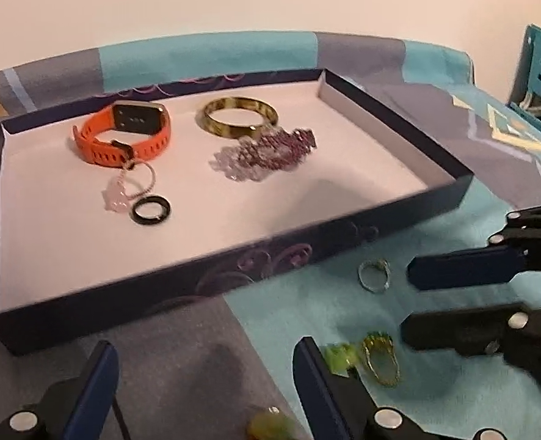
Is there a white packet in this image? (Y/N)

N

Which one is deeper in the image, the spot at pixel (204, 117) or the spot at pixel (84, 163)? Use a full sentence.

Comparing the spot at pixel (84, 163) with the spot at pixel (204, 117), the object at greater depth is the spot at pixel (204, 117).

